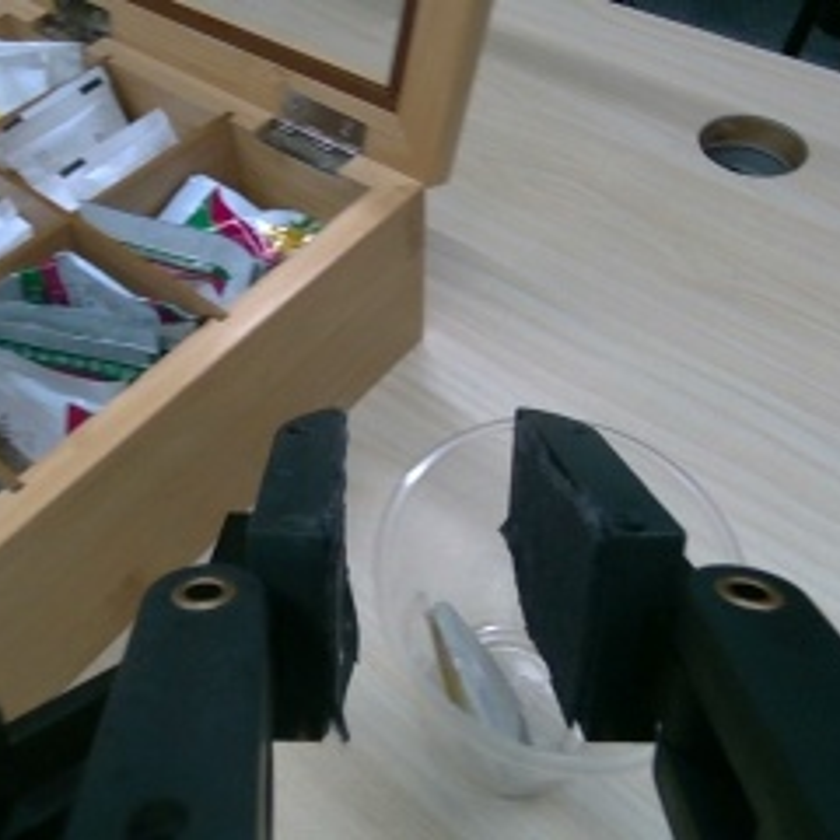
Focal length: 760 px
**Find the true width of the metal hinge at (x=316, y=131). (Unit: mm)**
approx. 20 mm

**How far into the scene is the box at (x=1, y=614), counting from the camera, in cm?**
approx. 18.6 cm

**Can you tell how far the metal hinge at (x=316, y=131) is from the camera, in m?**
approx. 0.260 m

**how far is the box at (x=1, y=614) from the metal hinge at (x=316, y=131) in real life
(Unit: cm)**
approx. 18.0 cm

